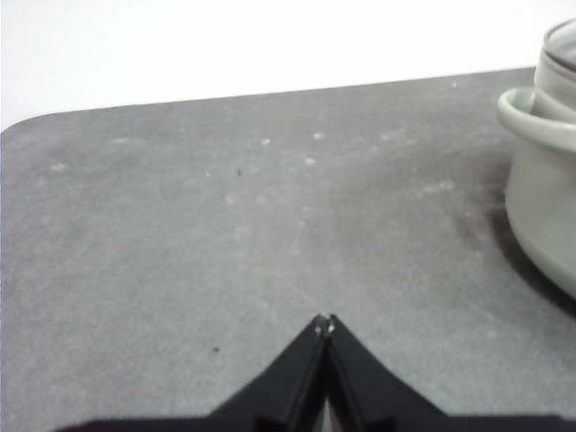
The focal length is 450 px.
side shift to align with the pot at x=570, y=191: right by 0.132m
estimated depth of the pot: 0.245m
